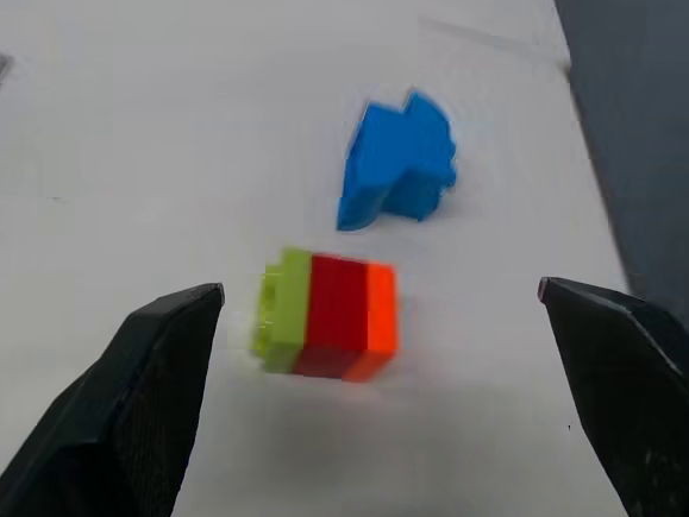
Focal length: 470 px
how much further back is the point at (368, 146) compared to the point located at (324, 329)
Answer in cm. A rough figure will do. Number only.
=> 5
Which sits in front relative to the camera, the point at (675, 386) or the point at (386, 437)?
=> point at (675, 386)
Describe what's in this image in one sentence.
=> Two dark gripper fingers are open over a white surface holding a blue irregular block and a stack of green, red and orange bricks.
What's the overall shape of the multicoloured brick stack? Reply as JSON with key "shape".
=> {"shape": "rectangular block"}
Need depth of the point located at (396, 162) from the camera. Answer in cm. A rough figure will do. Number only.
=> 19
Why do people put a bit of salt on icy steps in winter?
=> Salt lowers the freezing point of water, so it helps melt the ice and makes the steps less slippery.
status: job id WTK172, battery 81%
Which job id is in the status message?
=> The job id is WTK172.
